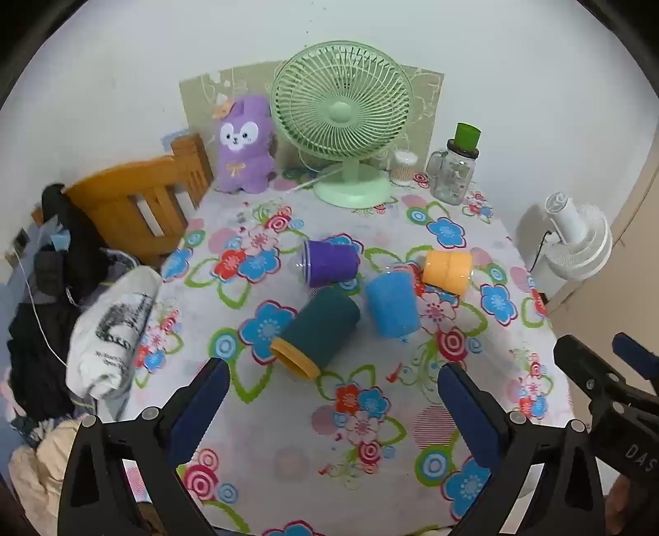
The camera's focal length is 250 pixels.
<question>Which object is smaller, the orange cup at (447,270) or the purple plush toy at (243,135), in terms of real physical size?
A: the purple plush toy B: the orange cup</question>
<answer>B</answer>
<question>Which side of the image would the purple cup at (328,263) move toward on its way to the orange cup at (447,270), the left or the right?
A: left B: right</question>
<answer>B</answer>
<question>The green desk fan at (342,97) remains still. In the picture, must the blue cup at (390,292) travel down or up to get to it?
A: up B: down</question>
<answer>A</answer>
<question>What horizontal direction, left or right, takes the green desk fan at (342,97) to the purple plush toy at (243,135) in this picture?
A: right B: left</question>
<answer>B</answer>
